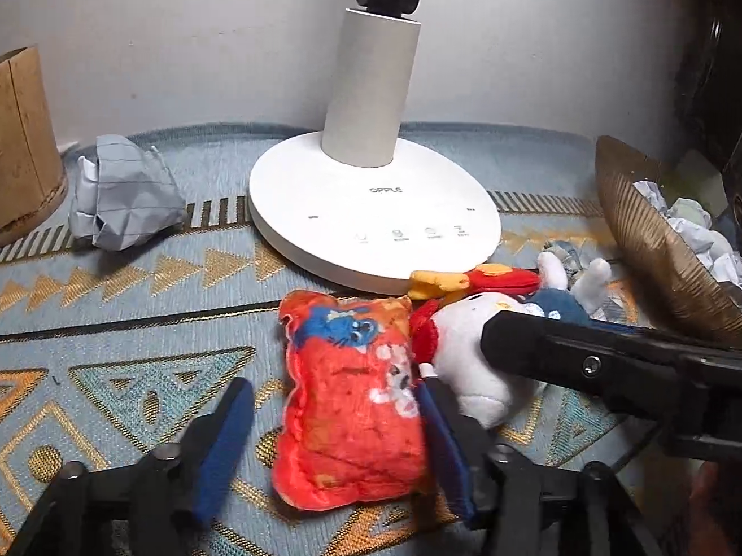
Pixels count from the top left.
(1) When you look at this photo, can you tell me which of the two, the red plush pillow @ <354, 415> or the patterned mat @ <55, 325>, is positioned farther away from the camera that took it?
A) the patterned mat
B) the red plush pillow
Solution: A
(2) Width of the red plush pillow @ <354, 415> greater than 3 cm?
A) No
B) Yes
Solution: B
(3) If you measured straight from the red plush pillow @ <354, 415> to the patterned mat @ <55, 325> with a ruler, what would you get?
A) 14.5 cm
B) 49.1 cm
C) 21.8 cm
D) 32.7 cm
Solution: A
